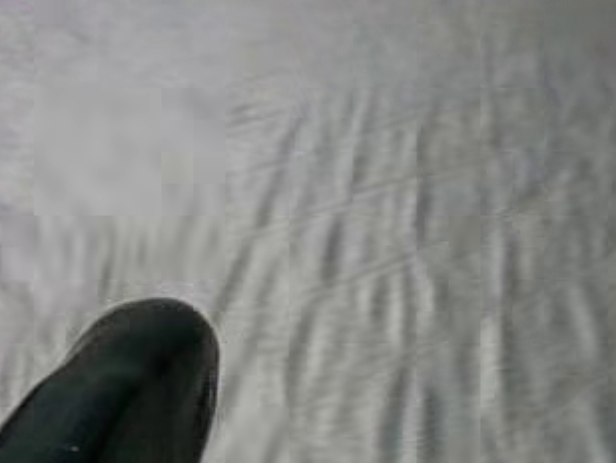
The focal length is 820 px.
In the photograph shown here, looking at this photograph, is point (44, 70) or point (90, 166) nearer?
point (90, 166)

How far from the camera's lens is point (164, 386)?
86mm

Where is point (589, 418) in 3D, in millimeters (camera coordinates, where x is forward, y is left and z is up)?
(516, -189, -125)

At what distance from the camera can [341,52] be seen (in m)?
1.04

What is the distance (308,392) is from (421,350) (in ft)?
0.30

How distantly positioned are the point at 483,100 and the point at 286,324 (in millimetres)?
445

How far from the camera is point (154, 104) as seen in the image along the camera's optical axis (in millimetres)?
927

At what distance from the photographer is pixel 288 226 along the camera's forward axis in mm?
717

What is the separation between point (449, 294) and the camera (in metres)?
0.63

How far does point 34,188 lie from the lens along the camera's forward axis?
784 millimetres

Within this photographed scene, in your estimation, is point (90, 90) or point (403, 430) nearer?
point (403, 430)

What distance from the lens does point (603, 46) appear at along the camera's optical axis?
106.7cm

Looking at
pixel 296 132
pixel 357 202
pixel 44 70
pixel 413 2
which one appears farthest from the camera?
pixel 413 2

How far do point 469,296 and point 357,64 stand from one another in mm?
465

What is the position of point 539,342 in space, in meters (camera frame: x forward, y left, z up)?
(0.582, -0.172, -0.082)

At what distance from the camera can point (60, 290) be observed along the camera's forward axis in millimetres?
655

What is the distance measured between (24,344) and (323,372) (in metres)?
0.22

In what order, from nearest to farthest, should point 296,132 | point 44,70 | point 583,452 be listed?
point 583,452
point 296,132
point 44,70

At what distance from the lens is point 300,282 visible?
650 mm

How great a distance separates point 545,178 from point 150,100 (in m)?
0.44

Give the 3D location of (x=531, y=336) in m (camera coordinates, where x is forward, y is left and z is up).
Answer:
(0.588, -0.168, -0.079)

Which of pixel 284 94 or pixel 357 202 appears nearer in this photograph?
pixel 357 202

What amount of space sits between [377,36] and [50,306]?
2.033 ft
